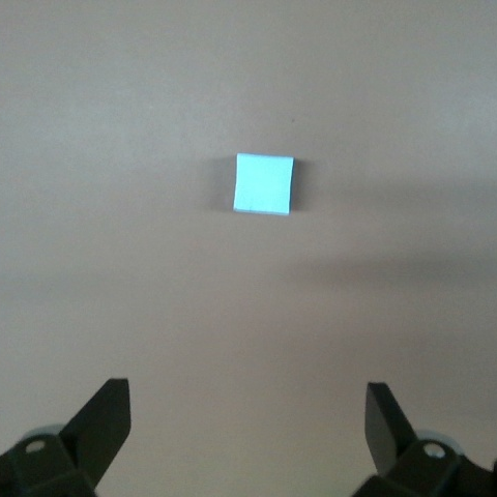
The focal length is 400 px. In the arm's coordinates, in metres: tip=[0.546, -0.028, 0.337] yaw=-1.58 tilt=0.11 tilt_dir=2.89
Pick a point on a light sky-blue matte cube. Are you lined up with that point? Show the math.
Light sky-blue matte cube: pixel (262, 175)
Going straight down, the gripper lands at: (272, 251)
Gap right in the picture ≈ -0.007 m
Gap up in the picture ≈ 0.092 m
Picture right, in the arm's axes = (cos(yaw), sin(yaw)) = (cos(-1.58), sin(-1.58)) = (-0.009, -1.000)
Picture up, in the arm's axes = (-sin(yaw), cos(yaw)) = (1.000, -0.009)
Move = gap right × picture right + gap up × picture up = -0.007 × (-0.009, -1.000) + 0.092 × (1.000, -0.009) = (0.092, 0.006) m
New position = tip + move = (0.546, -0.028) + (0.092, 0.006) = (0.638, -0.022) m
Length of the move = √(0.092² + 0.006²) = 0.092 m
Lined up (within 0.02 m)? 0.092 ≥ 0.02, so no
